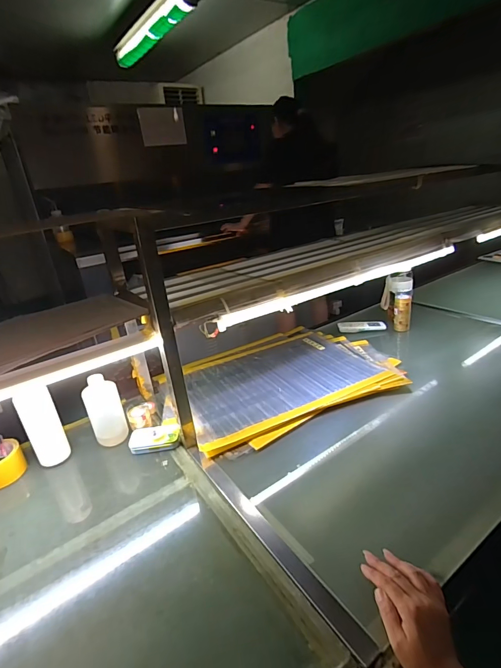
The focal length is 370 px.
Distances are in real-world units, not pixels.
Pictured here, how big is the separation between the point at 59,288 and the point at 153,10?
1.807 m

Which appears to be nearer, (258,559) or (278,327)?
(258,559)

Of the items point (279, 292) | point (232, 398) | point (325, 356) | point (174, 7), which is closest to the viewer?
point (279, 292)

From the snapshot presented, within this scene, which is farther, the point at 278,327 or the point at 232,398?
the point at 278,327

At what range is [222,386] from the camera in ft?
3.427

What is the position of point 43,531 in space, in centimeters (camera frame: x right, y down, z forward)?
(-37.0, 35.2, 65.9)

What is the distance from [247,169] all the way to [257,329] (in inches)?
46.82

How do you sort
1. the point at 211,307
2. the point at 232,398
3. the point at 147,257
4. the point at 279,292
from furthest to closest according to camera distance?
the point at 232,398
the point at 279,292
the point at 211,307
the point at 147,257

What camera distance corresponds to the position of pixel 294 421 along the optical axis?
0.889m

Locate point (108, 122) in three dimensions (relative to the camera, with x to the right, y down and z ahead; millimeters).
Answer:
(-832, -1235, 2157)

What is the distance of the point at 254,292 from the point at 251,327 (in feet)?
4.408

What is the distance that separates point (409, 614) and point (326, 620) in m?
0.106

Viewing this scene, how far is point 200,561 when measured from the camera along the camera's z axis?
0.589 metres

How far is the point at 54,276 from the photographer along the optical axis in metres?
2.520

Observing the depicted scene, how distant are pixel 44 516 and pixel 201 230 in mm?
1843

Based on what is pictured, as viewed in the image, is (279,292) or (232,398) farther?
(232,398)

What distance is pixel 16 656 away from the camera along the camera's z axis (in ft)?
1.589

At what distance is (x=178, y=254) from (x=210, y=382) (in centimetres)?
172.6

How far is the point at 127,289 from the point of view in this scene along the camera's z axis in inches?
35.72

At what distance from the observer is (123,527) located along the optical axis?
66.7cm

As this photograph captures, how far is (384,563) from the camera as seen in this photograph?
53.7 cm

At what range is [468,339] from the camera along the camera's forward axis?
4.392 ft

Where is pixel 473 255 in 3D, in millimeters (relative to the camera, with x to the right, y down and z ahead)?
(1178, -414, 1950)
